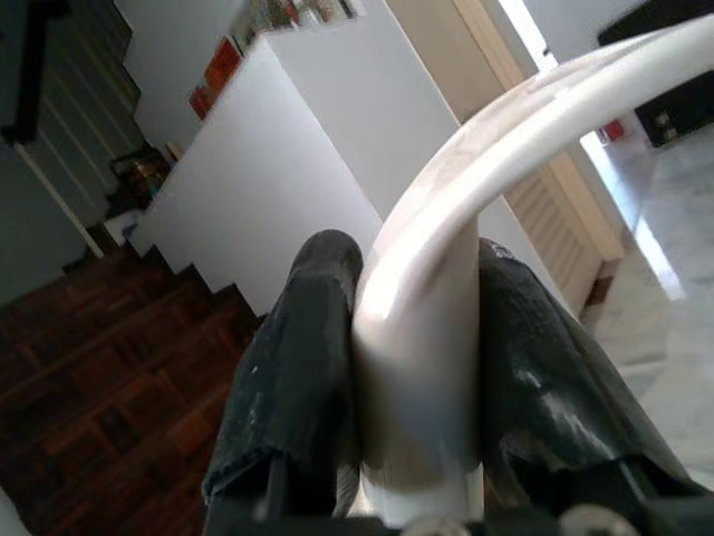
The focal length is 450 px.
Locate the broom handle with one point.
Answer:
(491, 168)

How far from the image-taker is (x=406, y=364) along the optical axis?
0.204ft

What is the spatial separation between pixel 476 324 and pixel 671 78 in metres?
0.045

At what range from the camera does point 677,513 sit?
54 mm

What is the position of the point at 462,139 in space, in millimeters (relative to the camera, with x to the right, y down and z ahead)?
(15, -17, 64)

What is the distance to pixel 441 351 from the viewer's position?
63 mm

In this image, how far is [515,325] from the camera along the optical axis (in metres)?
0.062

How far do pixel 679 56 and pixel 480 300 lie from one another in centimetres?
4.4

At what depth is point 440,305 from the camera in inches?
2.38

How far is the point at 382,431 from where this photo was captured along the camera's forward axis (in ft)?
0.210

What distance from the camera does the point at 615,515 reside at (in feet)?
0.191

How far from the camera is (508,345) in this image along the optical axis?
6.1 cm

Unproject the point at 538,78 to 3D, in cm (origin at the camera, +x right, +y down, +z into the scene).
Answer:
(2.6, -2.6, 6.5)
